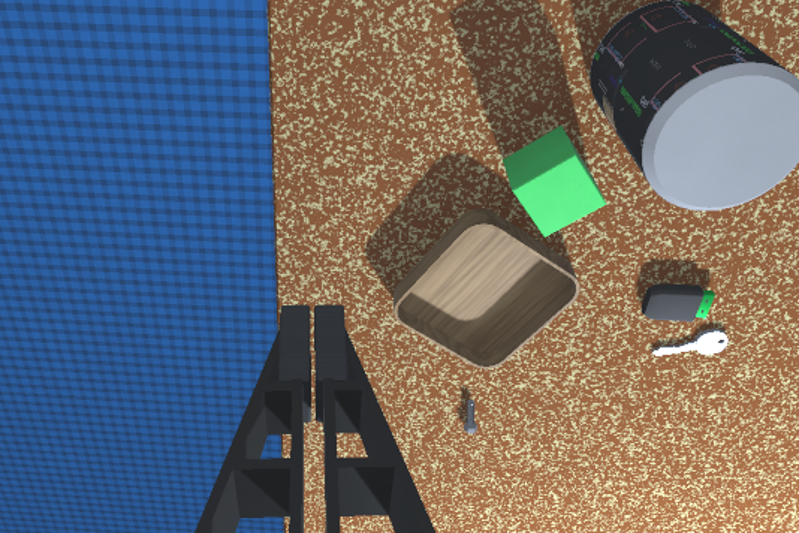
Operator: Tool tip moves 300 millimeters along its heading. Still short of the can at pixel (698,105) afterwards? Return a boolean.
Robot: False
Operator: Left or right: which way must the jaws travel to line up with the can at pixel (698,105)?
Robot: Right.
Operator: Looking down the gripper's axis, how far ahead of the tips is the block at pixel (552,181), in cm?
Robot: 23 centimeters.
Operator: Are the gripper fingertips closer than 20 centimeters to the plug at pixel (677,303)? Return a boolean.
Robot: False
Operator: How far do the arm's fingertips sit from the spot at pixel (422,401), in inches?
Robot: 17 inches.
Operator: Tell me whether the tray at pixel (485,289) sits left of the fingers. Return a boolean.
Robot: False
